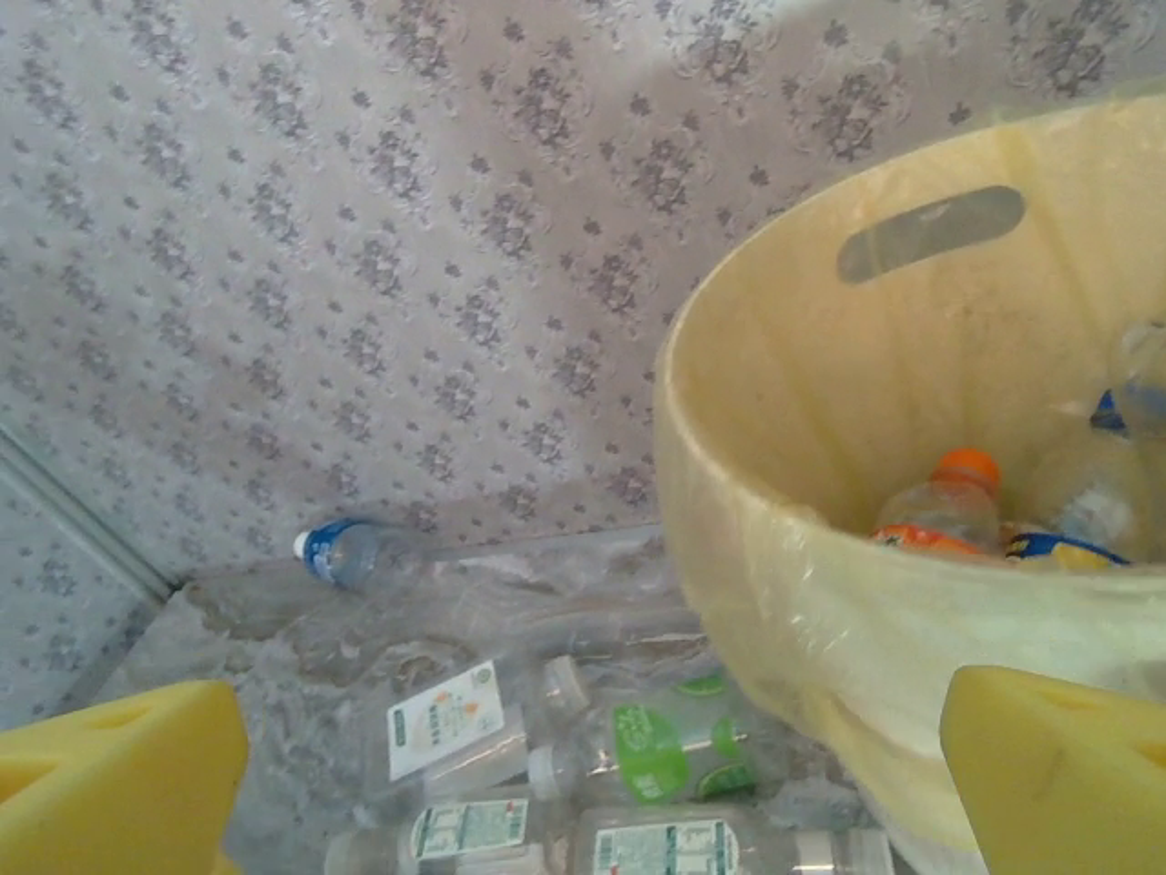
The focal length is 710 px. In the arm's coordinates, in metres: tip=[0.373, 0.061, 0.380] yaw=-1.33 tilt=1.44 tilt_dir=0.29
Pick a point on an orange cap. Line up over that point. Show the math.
Orange cap: at (966, 465)
Spot straight below the gripper: below the image
Error right in the image ≈ 0.135 m
Error up in the image ≈ 0.241 m
Image right, in the arm's axes = (cos(yaw), sin(yaw)) = (cos(-1.33), sin(-1.33)) = (0.238, -0.971)
Image up, in the arm's axes = (-sin(yaw), cos(yaw)) = (0.971, 0.238)
Move = error right × image right + error up × image up = 0.135 × (0.238, -0.971) + 0.241 × (0.971, 0.238) = (0.266, -0.074) m
Goal = tip + move = (0.373, 0.061) + (0.266, -0.074) = (0.639, -0.013) m
Distance to move = √(0.266² + (-0.074)²) = 0.276 m
Lined up before moving (within 0.02 m)? 0.276 ≥ 0.02, so no
